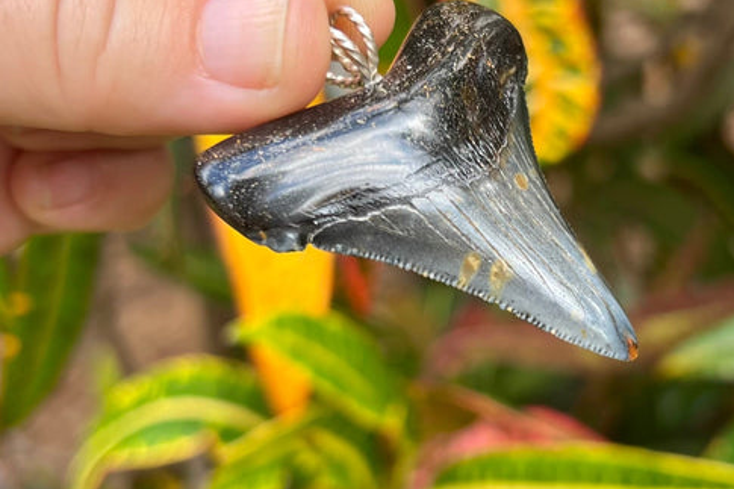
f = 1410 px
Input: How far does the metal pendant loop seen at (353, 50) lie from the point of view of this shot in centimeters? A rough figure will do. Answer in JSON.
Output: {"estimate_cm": 19}
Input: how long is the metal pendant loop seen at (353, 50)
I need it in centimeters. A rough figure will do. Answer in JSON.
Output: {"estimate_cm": 1}
